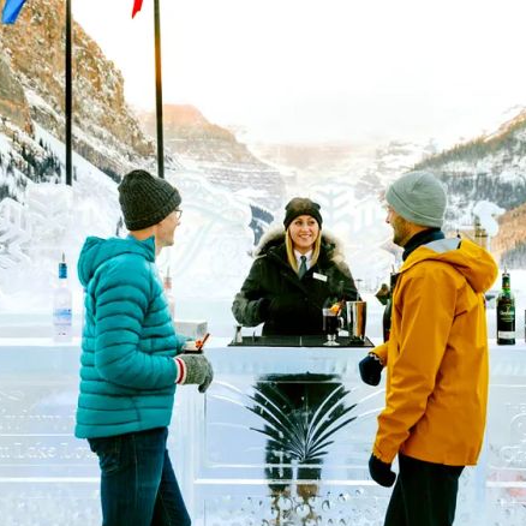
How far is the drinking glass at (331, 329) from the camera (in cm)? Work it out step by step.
Edge pixels: (331, 307), (331, 346)
Physical span ≈ 13.0 cm
Span in the image = 346 - 307 = 39 px
Focal length ≈ 640 px
Distance from the camera = focal length * physical span / span in the image = 640 * 13.0 / 39 = 213.3 cm
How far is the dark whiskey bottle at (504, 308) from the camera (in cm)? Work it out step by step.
Edge pixels: (504, 272), (506, 345)
Physical span ≈ 24.7 cm
Span in the image = sqrt((506 - 504)^2 + (345 - 272)^2) = 73 px
Distance from the camera = focal length * physical span / span in the image = 640 * 24.7 / 73 = 216.5 cm
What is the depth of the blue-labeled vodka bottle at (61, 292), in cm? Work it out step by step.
Edge pixels: (62, 253), (62, 341)
Physical span ≈ 30.4 cm
Span in the image = 341 - 253 = 88 px
Distance from the camera = focal length * physical span / span in the image = 640 * 30.4 / 88 = 221.1 cm
